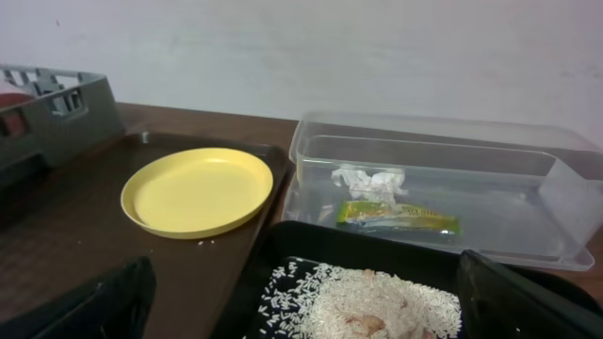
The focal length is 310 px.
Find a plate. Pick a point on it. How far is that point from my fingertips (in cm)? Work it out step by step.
Where the fingertips would meet: pixel (298, 280), depth: about 9.5 cm
Plate: pixel (198, 192), depth: about 40.0 cm
Forward = object depth - fingertip depth = 40.0 - 9.5 = 30.5 cm
Right of the fingertips: about -13.1 cm
Down from the fingertips: about -0.3 cm
Total distance = sqrt(forward^2 + right^2 + down^2) = sqrt(30.5^2 + (-13.1)^2 + (-0.3)^2) = 33.2 cm
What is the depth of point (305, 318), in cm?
25.2
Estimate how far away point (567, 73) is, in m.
0.474
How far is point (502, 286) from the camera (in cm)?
7.3
